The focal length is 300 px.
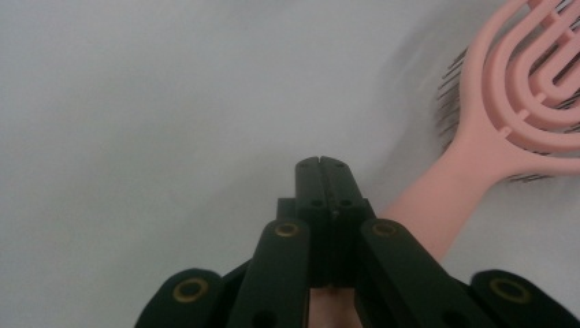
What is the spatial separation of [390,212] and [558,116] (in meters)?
0.080

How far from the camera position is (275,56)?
0.467ft

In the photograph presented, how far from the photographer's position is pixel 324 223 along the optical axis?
77 mm

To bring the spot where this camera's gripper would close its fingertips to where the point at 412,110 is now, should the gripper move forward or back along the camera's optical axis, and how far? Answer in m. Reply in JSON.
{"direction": "forward", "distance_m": 0.026}

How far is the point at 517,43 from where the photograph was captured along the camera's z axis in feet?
0.379

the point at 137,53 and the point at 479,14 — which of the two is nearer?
the point at 137,53

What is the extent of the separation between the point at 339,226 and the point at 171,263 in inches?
2.66

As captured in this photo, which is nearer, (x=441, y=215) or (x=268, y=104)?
(x=441, y=215)

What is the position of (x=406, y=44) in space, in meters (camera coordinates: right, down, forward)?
(0.061, -0.061, 0.152)

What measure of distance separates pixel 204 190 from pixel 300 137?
0.150 feet

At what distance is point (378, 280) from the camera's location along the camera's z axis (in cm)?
6.1

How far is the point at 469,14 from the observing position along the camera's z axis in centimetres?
16.3

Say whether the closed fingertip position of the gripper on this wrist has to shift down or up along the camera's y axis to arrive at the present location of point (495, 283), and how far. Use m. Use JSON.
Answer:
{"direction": "down", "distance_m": 0.017}

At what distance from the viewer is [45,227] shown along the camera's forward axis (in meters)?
0.108

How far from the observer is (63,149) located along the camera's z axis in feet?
0.388

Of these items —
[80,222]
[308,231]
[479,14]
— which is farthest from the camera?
[479,14]

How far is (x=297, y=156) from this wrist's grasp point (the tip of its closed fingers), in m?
0.018

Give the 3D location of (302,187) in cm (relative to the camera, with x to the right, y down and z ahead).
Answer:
(0.4, 0.7, 8.6)

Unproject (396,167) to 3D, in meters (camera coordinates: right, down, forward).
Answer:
(0.047, 0.002, 0.128)

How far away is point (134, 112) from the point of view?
126 mm

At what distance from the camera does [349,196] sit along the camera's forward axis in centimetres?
8.1

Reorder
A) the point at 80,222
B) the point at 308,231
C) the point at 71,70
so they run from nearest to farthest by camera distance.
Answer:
the point at 308,231 < the point at 80,222 < the point at 71,70

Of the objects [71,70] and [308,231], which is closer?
[308,231]

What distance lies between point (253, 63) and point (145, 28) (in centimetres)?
5.5

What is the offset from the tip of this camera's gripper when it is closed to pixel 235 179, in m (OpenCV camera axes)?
(-0.032, 0.000, 0.008)

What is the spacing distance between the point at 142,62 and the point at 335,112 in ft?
0.299

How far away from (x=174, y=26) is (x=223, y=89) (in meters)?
0.043
